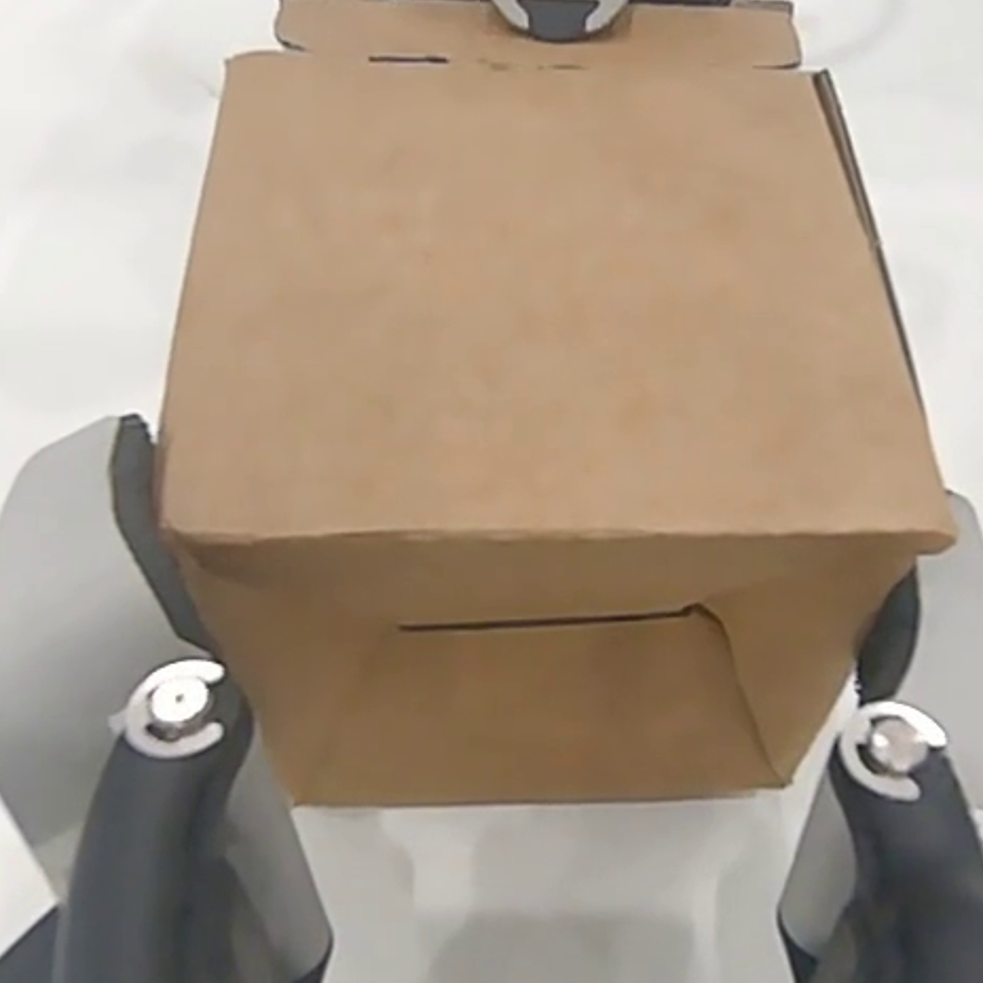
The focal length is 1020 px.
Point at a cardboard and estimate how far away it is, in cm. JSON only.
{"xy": [554, 478], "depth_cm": 9.9}
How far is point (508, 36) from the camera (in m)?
0.15
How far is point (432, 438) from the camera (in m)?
0.10
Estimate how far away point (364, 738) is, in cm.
14.1
